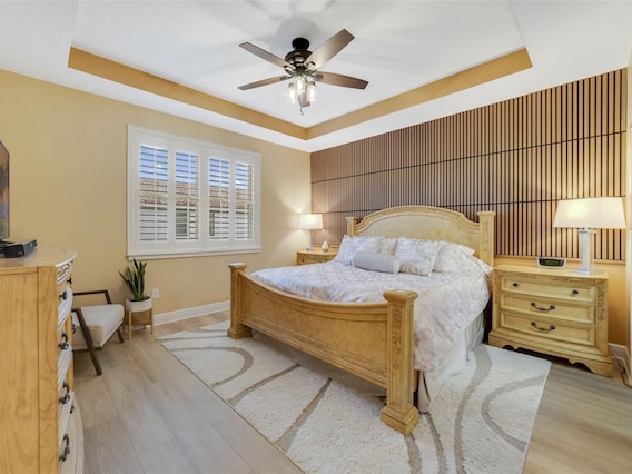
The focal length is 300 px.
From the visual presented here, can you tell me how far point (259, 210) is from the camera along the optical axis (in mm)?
4936

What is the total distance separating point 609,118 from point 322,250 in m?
3.88

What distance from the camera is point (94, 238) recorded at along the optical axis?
331 cm

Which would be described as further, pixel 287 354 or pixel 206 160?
pixel 206 160

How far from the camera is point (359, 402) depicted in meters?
2.13

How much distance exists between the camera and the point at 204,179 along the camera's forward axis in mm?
4224

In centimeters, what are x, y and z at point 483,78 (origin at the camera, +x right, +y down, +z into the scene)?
(173, -164, 311)

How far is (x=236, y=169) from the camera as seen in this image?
460 cm

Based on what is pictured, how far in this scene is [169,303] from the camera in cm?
391

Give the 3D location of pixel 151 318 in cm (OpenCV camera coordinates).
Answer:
(-190, 95, 337)

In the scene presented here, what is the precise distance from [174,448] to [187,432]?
0.14 meters

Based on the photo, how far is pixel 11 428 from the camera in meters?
1.03

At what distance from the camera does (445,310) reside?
2.30m

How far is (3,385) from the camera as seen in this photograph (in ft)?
3.33

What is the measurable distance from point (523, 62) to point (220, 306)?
15.1 ft

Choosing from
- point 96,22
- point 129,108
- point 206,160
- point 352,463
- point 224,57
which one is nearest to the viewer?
point 352,463

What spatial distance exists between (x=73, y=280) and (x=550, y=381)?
4677 millimetres

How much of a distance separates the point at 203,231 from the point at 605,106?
15.7 ft

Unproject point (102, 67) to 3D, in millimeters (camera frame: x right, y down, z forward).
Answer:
(-2157, -1712, 2937)

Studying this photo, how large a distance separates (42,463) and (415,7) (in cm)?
339

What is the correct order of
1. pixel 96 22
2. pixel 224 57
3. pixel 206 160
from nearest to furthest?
pixel 96 22, pixel 224 57, pixel 206 160

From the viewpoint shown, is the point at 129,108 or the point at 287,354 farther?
the point at 129,108

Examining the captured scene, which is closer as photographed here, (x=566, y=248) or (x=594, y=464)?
(x=594, y=464)
